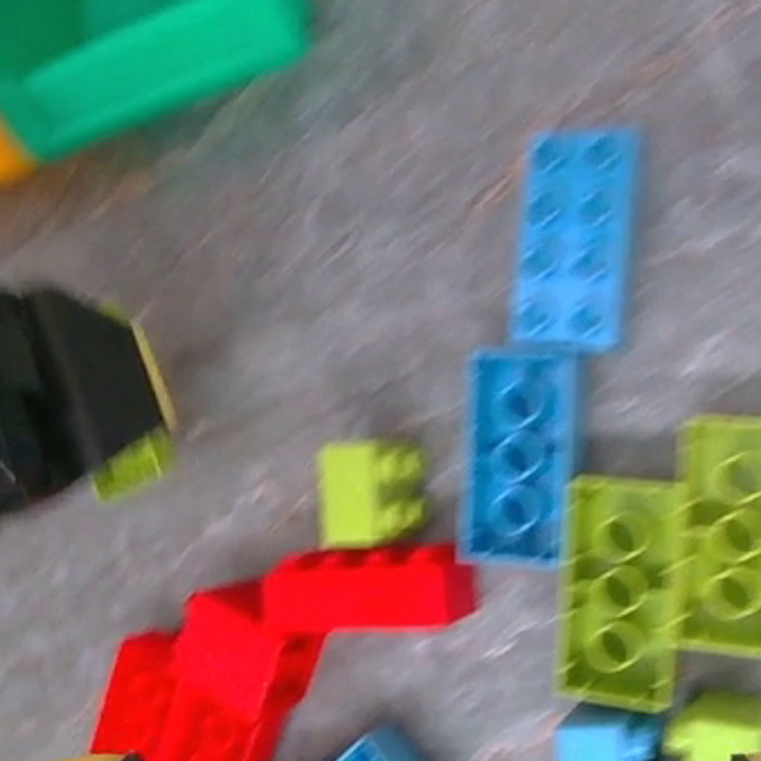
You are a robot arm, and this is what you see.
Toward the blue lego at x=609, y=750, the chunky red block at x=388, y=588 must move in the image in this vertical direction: down.
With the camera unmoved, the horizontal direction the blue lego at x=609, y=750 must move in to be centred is left.
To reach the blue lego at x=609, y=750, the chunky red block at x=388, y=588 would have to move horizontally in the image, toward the right.
